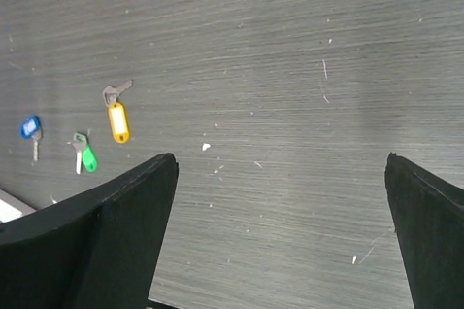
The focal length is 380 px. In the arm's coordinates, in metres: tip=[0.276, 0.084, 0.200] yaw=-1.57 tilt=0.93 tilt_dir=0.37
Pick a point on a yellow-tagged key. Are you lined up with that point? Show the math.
Yellow-tagged key: pixel (112, 93)
Going straight down, the gripper lands at: (382, 131)
Offset right in the picture ≈ -0.321 m
Offset up in the picture ≈ 0.038 m
Picture right, in the arm's axes = (cos(yaw), sin(yaw)) = (cos(-1.57), sin(-1.57)) = (0.001, -1.000)
Picture up, in the arm's axes = (-sin(yaw), cos(yaw)) = (1.000, 0.001)
Move = offset right × picture right + offset up × picture up = -0.321 × (0.001, -1.000) + 0.038 × (1.000, 0.001) = (0.038, 0.321) m
Target = tip + move = (0.276, 0.084) + (0.038, 0.321) = (0.314, 0.405) m
Distance to move = √(0.038² + 0.321²) = 0.323 m
Lined up (within 0.02 m)? 0.323 ≥ 0.02, so no
